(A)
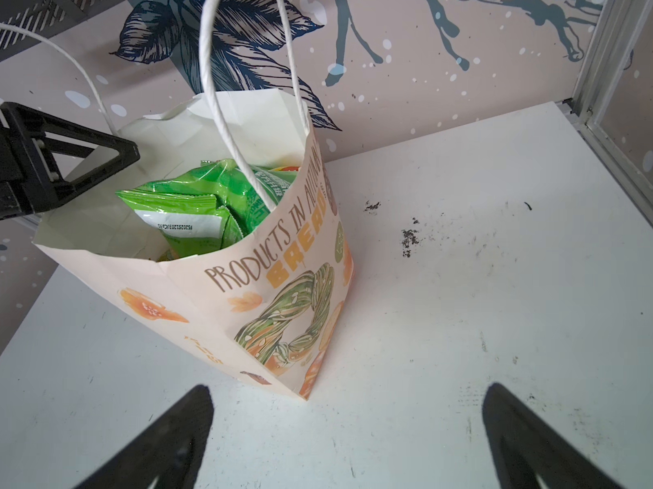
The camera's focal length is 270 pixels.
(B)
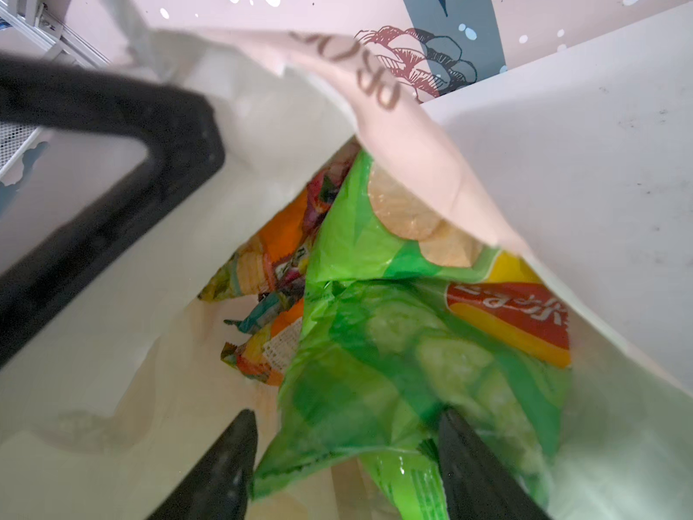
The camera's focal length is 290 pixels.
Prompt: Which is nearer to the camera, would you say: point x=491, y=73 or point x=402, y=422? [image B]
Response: Should be point x=402, y=422.

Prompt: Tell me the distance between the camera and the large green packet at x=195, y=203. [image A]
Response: 23.0 cm from the camera.

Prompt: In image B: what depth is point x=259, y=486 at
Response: Point x=259, y=486 sits about 9.2 cm away.

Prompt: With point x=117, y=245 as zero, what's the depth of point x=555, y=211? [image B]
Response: It's 18.7 cm farther away.

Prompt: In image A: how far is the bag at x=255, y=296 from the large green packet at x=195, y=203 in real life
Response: About 9.3 cm, straight-line.

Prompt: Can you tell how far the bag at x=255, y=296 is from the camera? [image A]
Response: Approximately 19.4 cm.

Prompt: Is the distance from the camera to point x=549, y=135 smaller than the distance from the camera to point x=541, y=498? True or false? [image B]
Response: False.

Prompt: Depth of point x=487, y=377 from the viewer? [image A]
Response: Approximately 28.4 cm.

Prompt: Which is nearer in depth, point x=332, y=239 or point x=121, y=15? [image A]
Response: Point x=332, y=239, it seems.

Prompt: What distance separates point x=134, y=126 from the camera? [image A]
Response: Estimated at 27.4 cm.

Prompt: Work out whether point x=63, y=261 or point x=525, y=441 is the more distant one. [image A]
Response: I'd go with point x=63, y=261.

